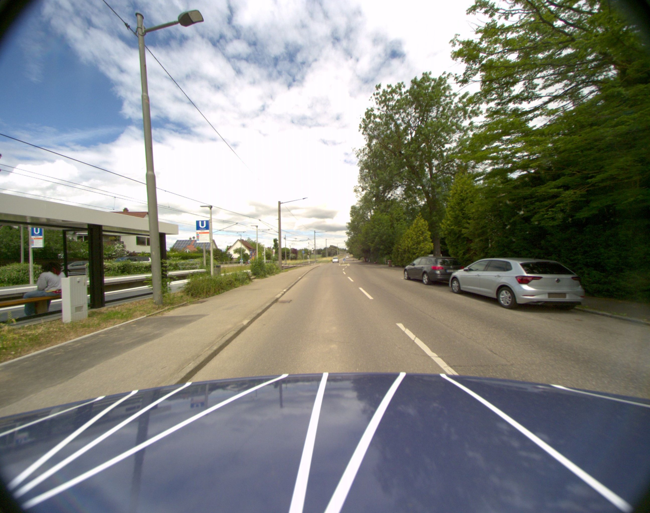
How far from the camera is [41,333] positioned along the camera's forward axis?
4822mm

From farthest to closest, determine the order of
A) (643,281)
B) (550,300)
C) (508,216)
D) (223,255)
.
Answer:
(223,255), (508,216), (643,281), (550,300)

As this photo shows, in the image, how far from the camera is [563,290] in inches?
227

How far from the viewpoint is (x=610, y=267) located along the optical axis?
6.92 m

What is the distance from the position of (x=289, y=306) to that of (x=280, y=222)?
2227 centimetres

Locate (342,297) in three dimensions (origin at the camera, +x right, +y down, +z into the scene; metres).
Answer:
(0.67, 1.55, 9.22)

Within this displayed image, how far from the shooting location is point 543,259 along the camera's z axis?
352 inches

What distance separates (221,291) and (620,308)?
1399 cm

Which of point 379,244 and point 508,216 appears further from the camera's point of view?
point 379,244

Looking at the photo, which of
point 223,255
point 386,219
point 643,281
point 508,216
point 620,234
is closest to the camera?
point 643,281

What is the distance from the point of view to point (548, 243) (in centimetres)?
915

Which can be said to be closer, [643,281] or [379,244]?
[643,281]

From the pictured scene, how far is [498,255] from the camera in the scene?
37.1 feet

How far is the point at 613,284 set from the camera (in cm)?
685

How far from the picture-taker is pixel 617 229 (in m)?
7.49

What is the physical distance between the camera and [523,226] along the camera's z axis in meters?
10.1

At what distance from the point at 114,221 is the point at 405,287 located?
11673mm

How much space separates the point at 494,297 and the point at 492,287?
308 millimetres

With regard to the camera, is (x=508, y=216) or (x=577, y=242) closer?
(x=577, y=242)

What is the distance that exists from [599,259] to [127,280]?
2499 cm

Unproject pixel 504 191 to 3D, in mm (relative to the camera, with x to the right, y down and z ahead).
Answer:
(6630, -2487, 8481)

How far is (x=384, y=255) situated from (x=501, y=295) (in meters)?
34.3

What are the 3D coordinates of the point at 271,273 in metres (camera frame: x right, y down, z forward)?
(-4.86, 1.29, 20.14)
